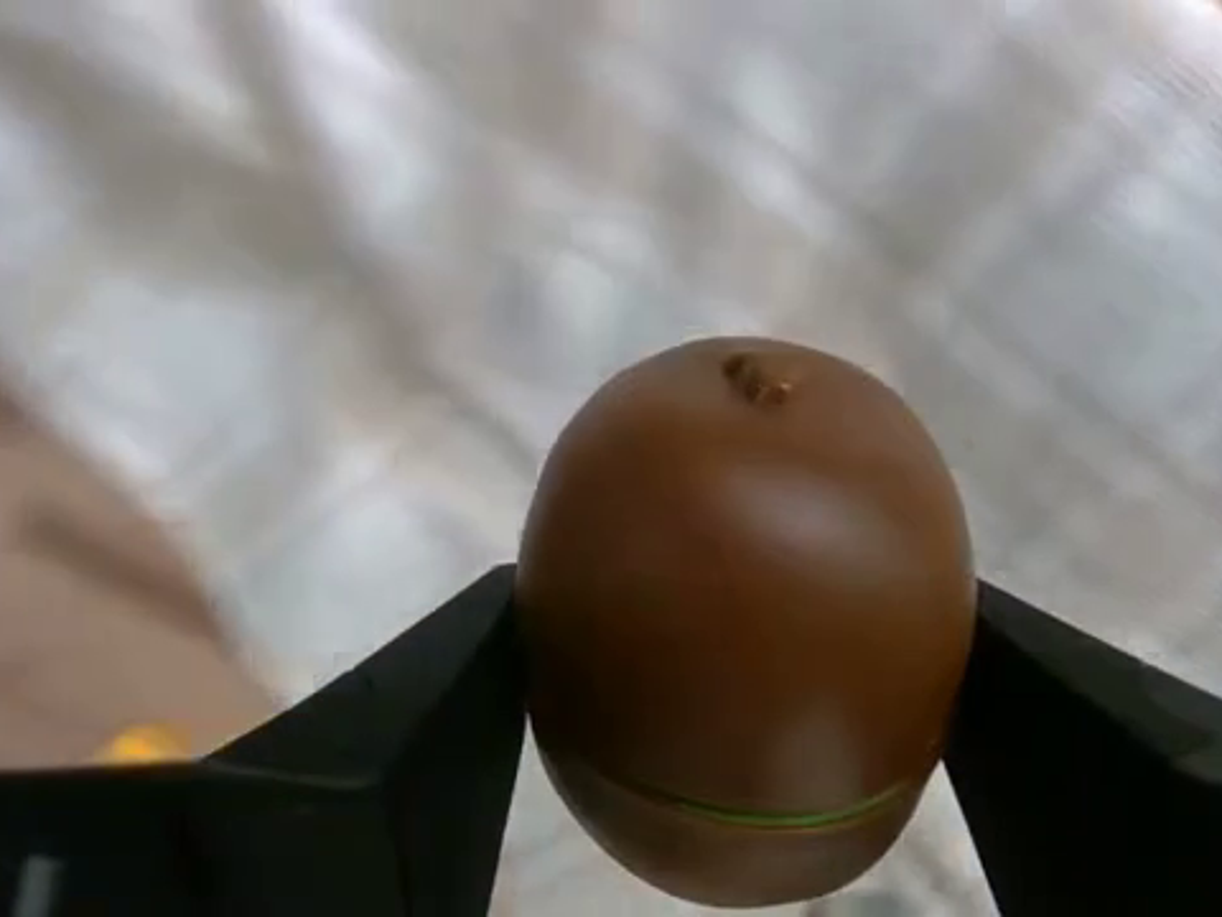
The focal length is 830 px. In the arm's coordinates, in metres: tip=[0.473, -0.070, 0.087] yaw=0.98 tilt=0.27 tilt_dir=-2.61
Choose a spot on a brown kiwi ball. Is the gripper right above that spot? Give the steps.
Brown kiwi ball: pixel (744, 582)
Spot straight below the gripper: (733, 599)
Offset right in the image ≈ 0.005 m
Offset up in the image ≈ 0.017 m
Image right, in the arm's axes = (cos(yaw), sin(yaw)) = (cos(0.98), sin(0.98)) = (0.557, 0.830)
Image up, in the arm's axes = (-sin(yaw), cos(yaw)) = (-0.830, 0.557)
Move = offset right × image right + offset up × image up = 0.005 × (0.557, 0.830) + 0.017 × (-0.830, 0.557) = (-0.011, 0.014) m
Goal = tip + move = (0.473, -0.070) + (-0.011, 0.014) = (0.462, -0.056) m
Distance to move = √((-0.011)² + 0.014²) = 0.018 m
Lined up (within 0.02 m)? 0.018 < 0.02, so yes
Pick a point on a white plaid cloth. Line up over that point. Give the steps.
White plaid cloth: pixel (301, 230)
Spot straight below the gripper: (733, 599)
Offset right in the image ≈ -0.114 m
Offset up in the image ≈ 0.050 m
Image right, in the arm's axes = (cos(yaw), sin(yaw)) = (cos(0.98), sin(0.98)) = (0.557, 0.830)
Image up, in the arm's axes = (-sin(yaw), cos(yaw)) = (-0.830, 0.557)
Move = offset right × image right + offset up × image up = -0.114 × (0.557, 0.830) + 0.050 × (-0.830, 0.557) = (-0.105, -0.067) m
Goal = tip + move = (0.473, -0.070) + (-0.105, -0.067) = (0.368, -0.137) m
Distance to move = √((-0.105)² + (-0.067)²) = 0.125 m
Lined up before moving (within 0.02 m)? 0.125 ≥ 0.02, so no
